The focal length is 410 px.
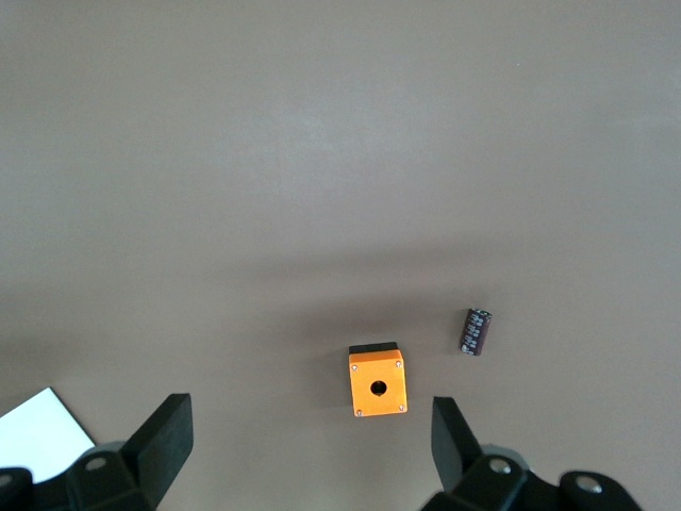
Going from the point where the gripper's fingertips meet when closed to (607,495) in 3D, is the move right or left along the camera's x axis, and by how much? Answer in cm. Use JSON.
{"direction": "right", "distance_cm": 7.0}

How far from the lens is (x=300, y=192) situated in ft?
1.864

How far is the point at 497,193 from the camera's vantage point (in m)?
0.568

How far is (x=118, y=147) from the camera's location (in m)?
0.559

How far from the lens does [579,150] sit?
55.9 cm

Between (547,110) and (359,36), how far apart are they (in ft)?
0.886

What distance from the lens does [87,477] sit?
10.6 centimetres

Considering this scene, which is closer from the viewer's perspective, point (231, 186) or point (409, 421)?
point (231, 186)

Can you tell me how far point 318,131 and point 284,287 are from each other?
0.729ft

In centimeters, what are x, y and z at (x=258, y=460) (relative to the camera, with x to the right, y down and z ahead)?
(-13.2, 31.6, 63.6)

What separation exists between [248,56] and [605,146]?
19.57 inches

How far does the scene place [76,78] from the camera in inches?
21.40

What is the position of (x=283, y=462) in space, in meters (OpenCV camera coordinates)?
(-0.093, 0.320, 0.637)

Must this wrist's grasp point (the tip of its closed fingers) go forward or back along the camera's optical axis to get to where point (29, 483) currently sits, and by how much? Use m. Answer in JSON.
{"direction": "back", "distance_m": 0.058}

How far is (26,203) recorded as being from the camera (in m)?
0.572

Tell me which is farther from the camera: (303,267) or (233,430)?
(233,430)

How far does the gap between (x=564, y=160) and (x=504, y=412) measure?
37.9cm

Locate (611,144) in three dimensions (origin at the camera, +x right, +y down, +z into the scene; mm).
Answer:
(366, -154, 557)

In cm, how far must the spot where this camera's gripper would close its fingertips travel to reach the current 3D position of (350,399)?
48.2

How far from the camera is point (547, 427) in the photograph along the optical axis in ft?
2.057

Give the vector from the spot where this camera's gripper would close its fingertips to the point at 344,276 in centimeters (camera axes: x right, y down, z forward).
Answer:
(1.2, -3.3, 42.4)

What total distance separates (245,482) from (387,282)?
39.0 cm

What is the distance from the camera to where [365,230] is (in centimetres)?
57.7

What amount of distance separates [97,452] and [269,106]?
49.8cm
